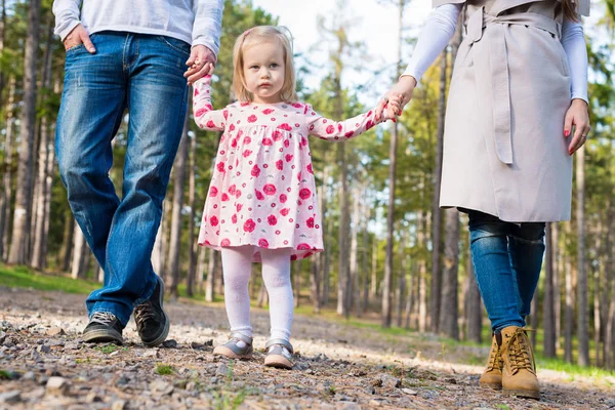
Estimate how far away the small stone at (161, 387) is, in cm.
219.3
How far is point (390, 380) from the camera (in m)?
3.119
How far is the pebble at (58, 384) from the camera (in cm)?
199.2
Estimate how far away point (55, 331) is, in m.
3.840
